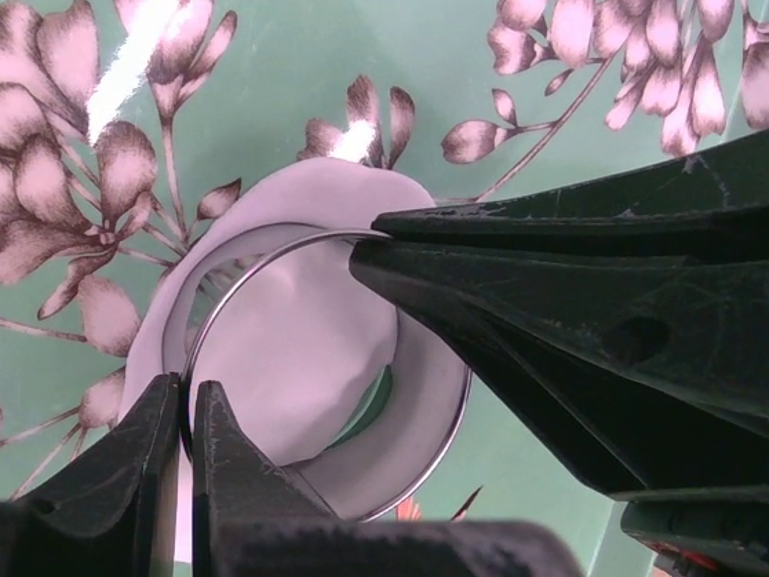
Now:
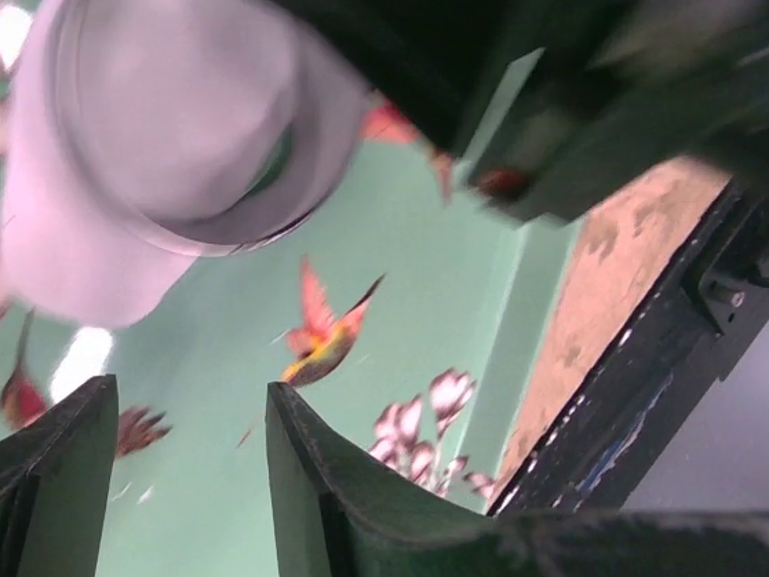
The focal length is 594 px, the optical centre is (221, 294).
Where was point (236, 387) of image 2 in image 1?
hidden
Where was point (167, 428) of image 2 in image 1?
out of view
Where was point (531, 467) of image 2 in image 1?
out of view
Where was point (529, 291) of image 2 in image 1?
hidden
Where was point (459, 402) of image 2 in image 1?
hidden
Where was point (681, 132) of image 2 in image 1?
moved
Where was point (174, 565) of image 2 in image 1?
out of view
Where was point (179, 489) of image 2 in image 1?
out of view
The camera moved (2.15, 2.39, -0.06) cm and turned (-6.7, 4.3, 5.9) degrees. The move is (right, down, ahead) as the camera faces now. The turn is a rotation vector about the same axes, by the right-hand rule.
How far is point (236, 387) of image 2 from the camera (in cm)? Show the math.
Same point in image 1: hidden, so can't triangulate
Estimated depth ≈ 21.9 cm
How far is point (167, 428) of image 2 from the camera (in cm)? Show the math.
Same point in image 1: out of view, so can't triangulate
Estimated depth ≈ 21.2 cm
